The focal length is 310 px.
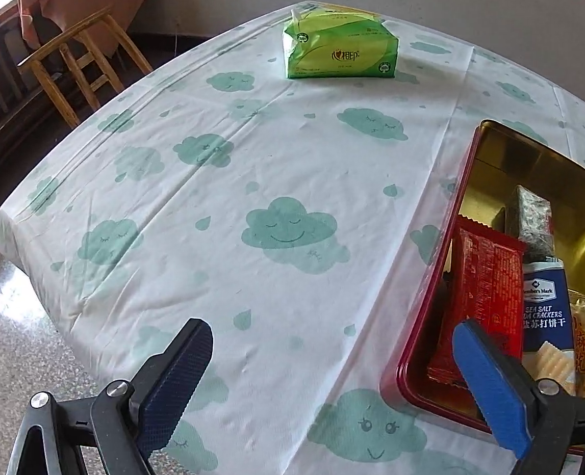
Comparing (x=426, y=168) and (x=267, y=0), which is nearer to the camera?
(x=426, y=168)

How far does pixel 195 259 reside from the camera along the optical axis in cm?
21.7

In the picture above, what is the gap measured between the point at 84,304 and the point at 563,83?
1.406 meters

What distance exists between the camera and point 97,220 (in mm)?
243

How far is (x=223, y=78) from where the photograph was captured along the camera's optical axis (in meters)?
0.356

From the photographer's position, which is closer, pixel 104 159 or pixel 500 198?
pixel 500 198

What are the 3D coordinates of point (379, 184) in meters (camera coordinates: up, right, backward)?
(0.043, 0.070, -0.246)

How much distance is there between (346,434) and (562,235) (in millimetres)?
248

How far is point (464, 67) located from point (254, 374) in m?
0.483

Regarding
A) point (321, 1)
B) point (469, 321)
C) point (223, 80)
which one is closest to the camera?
point (469, 321)

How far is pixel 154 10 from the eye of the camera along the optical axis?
5.291ft

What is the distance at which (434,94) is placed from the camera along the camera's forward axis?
0.324 meters

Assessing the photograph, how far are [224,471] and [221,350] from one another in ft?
0.247

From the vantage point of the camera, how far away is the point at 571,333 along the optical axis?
130 mm

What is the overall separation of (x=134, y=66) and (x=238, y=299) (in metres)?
2.252

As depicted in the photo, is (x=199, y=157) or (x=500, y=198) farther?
(x=199, y=157)

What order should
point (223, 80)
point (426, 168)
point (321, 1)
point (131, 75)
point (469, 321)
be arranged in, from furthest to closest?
point (131, 75)
point (321, 1)
point (223, 80)
point (426, 168)
point (469, 321)

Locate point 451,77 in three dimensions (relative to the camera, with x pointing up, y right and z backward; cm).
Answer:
(22.4, 21.3, -35.2)

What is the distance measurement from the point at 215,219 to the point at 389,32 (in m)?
0.292

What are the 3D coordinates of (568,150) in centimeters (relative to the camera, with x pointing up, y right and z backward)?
(11.4, 34.6, -27.2)

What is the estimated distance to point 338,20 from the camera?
306 millimetres

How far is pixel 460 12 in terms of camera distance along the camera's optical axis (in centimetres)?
81.1

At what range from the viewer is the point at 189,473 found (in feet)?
0.451
